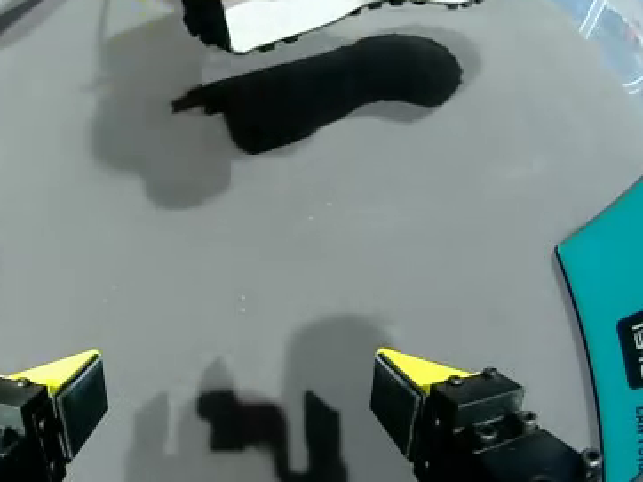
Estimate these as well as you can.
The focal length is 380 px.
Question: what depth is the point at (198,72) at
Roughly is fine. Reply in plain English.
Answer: 319 mm, roughly.

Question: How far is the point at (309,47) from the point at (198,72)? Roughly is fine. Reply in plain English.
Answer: 116 mm or so.

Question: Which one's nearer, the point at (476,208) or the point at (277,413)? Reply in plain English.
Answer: The point at (277,413), by the look of it.

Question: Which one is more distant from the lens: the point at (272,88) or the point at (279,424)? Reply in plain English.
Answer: The point at (272,88), I'd say.

